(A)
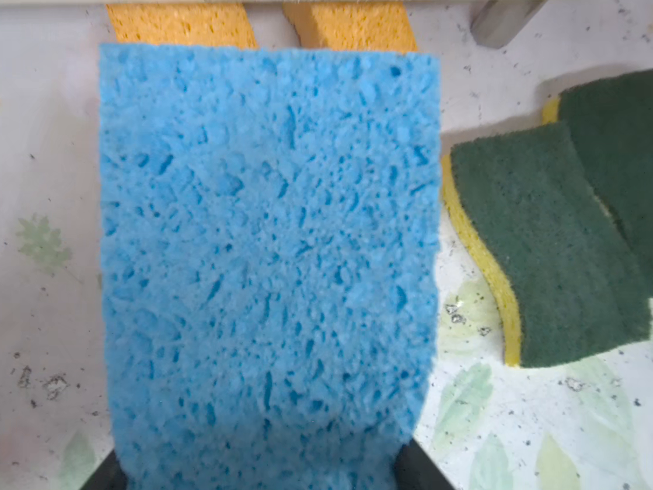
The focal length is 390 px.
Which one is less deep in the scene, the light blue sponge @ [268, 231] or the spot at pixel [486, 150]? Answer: light blue sponge @ [268, 231]
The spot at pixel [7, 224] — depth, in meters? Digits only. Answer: 0.188
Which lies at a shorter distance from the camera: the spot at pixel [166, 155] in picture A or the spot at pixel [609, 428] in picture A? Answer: spot at pixel [166, 155] in picture A
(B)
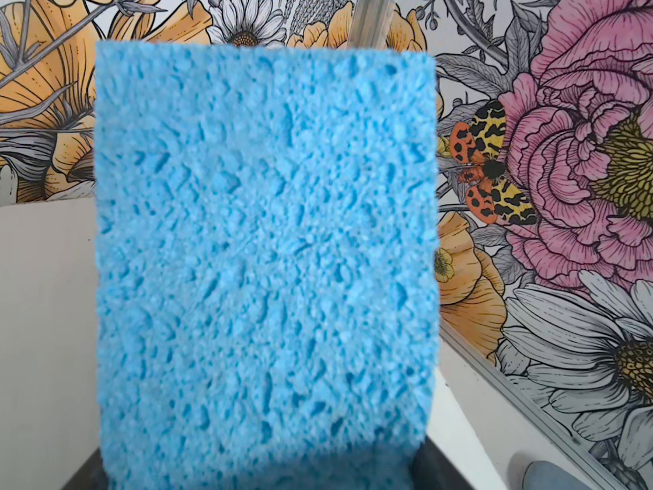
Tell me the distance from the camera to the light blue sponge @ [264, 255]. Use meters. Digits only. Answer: 0.075
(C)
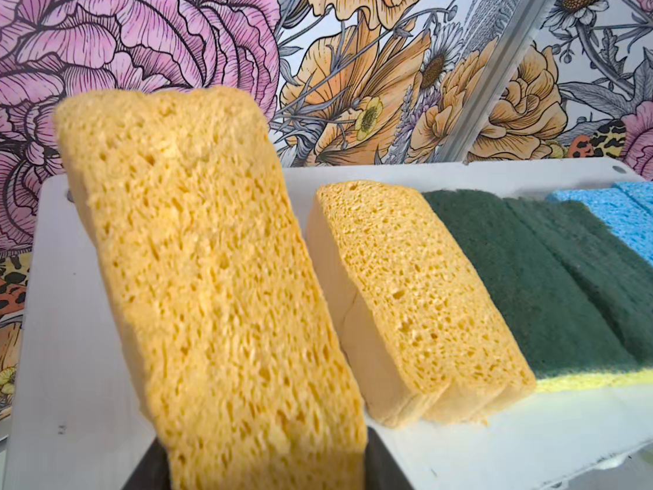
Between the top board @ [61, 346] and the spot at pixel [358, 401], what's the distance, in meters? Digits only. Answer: 0.126
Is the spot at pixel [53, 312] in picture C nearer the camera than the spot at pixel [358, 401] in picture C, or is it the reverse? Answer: spot at pixel [358, 401] in picture C
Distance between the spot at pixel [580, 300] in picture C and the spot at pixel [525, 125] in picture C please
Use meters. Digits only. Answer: 0.678
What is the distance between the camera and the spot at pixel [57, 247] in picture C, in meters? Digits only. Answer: 0.172
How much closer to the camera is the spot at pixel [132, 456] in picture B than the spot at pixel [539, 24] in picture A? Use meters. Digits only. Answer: 0.195
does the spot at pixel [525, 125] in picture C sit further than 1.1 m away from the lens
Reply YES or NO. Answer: NO.
